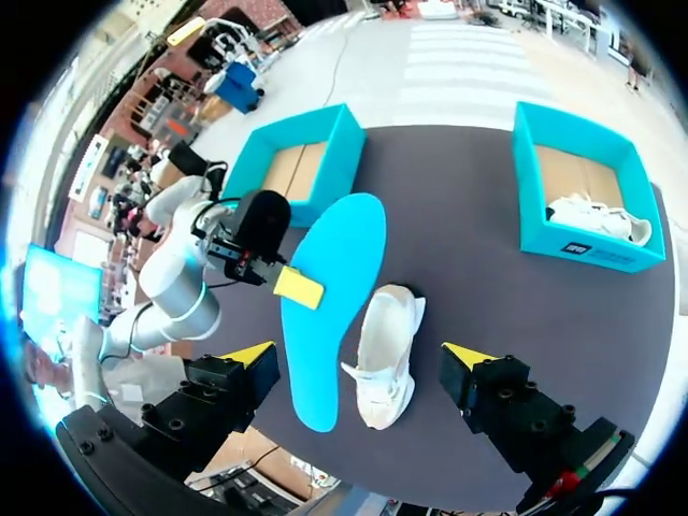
From this vantage point, how far off is the insole at column 328, row 312? 18.6 centimeters
Is the shoe at column 389, row 348 more than 68 centimeters from where the picture was taken? True or false? false
Can you tell me which is farther away, the point at column 436, row 335 or the point at column 224, row 175? the point at column 224, row 175
For this image, determine the depth of the point at column 331, row 145. 44.1 centimeters
Which sits further from the lens, the point at column 370, row 321 or the point at column 401, row 120? the point at column 401, row 120
Is the point at column 511, row 309 at less than 10 centimeters from the camera? True or false? false
The point at column 387, row 292 is how far from the camera? 34.4 centimeters
